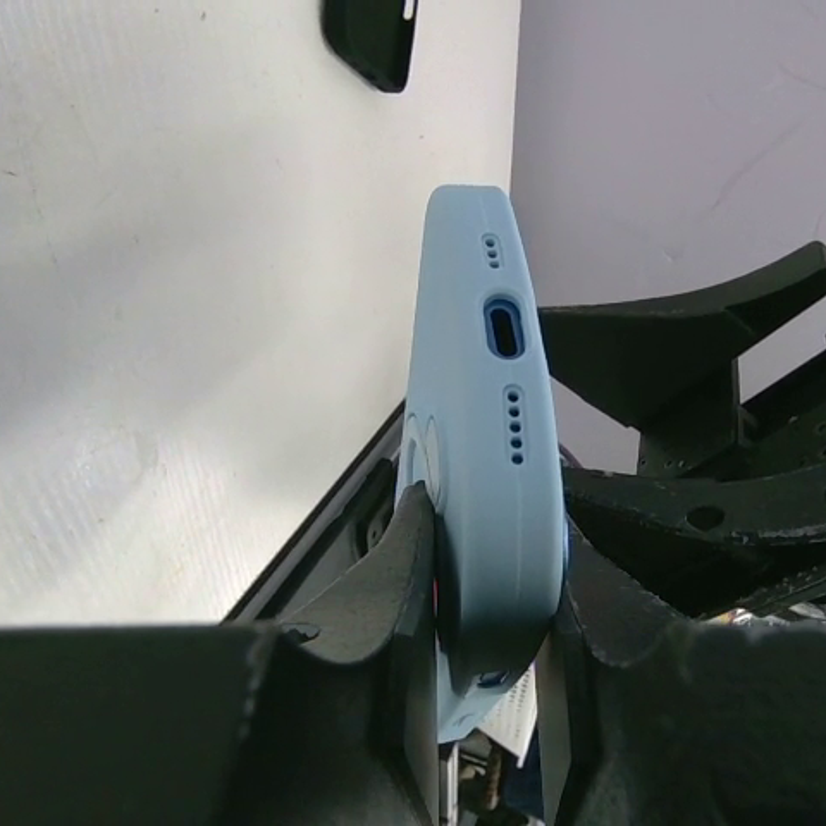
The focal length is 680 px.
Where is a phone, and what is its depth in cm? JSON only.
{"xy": [479, 437], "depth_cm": 8.8}
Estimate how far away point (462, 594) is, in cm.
9.0
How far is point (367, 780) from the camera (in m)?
0.066
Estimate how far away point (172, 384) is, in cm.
26.8
